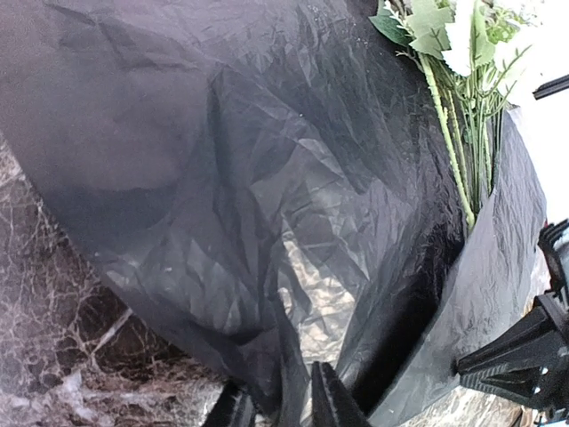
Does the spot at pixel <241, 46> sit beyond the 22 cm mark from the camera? no
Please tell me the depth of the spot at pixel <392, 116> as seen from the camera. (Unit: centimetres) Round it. 21 cm
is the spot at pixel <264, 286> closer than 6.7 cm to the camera no
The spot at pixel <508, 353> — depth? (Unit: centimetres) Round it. 15 cm
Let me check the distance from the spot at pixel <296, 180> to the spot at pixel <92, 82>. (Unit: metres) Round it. 0.10 m
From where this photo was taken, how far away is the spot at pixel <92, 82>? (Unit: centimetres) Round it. 10 cm
